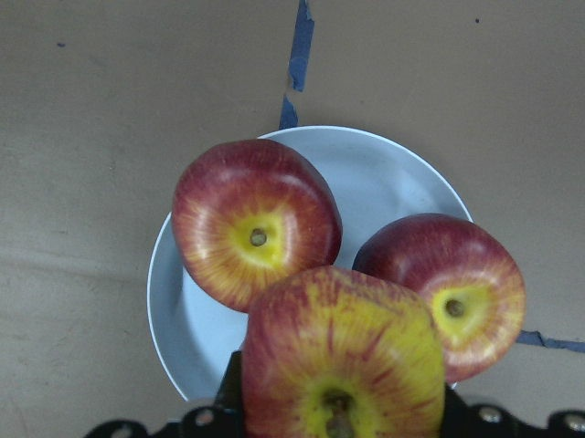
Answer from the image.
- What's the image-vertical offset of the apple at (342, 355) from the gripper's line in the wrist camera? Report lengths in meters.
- Approximately 0.025 meters up.
